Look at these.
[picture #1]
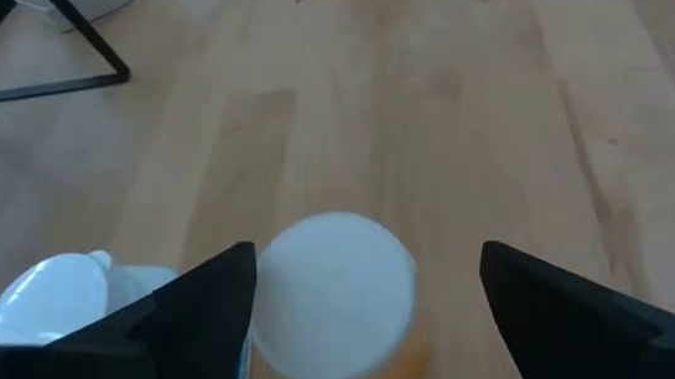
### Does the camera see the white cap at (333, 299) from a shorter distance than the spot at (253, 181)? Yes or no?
yes

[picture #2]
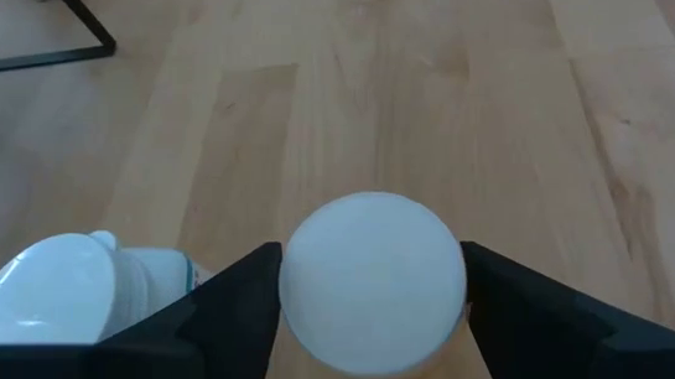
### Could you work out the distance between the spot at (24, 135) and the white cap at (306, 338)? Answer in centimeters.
26.1

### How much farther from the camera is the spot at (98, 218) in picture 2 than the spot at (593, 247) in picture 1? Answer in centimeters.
4.9

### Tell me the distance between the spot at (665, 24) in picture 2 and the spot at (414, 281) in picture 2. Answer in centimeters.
20.6

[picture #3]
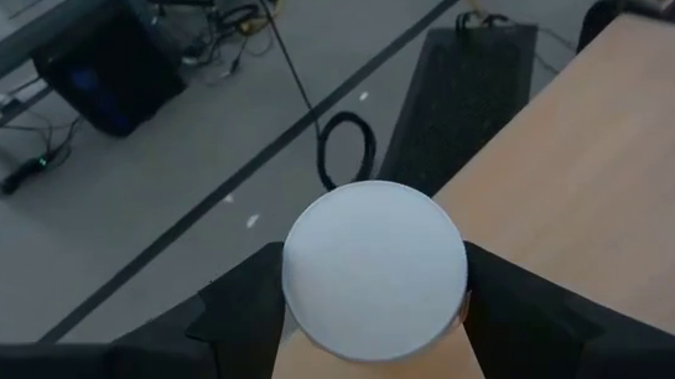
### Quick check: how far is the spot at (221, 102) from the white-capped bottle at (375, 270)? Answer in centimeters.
205.4

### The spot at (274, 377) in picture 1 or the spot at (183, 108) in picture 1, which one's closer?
spot at (274, 377) in picture 1

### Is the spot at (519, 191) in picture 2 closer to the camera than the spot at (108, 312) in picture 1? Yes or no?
no

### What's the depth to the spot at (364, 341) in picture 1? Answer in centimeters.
9.4

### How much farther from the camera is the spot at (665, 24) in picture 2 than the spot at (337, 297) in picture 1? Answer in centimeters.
9.7

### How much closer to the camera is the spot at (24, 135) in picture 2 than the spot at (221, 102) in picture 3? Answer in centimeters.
175.3

